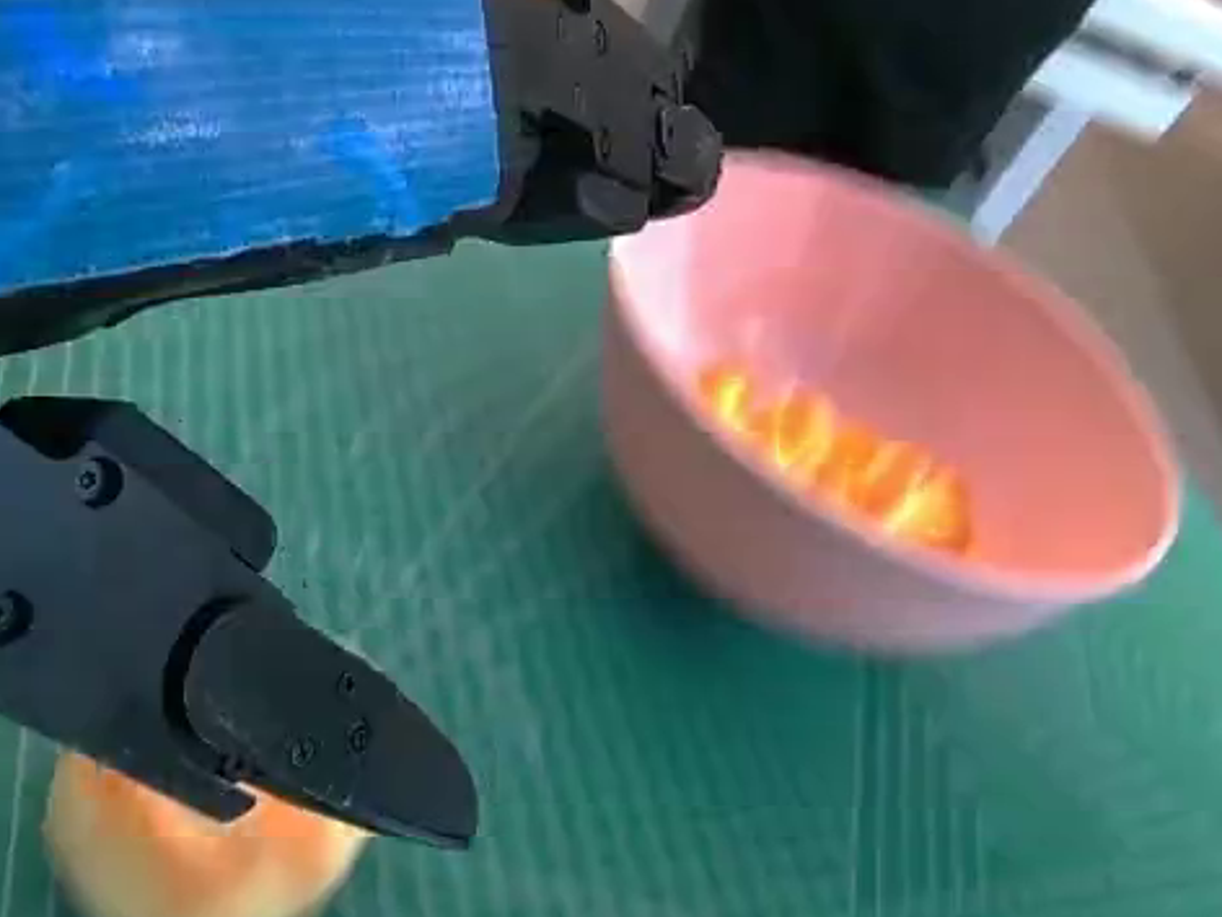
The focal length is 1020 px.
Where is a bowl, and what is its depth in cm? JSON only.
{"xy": [816, 275], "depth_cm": 41.5}
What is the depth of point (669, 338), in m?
0.387
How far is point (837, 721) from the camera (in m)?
0.333
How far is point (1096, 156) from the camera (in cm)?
292.4
